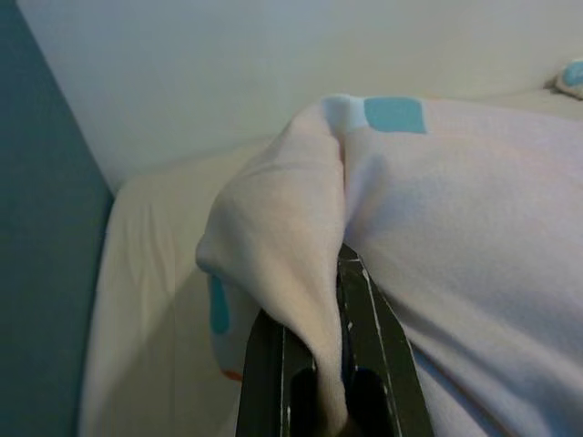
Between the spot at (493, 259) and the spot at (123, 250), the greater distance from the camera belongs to the spot at (123, 250).
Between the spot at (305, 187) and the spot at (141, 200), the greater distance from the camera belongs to the spot at (141, 200).
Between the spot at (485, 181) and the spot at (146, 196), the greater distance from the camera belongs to the spot at (146, 196).
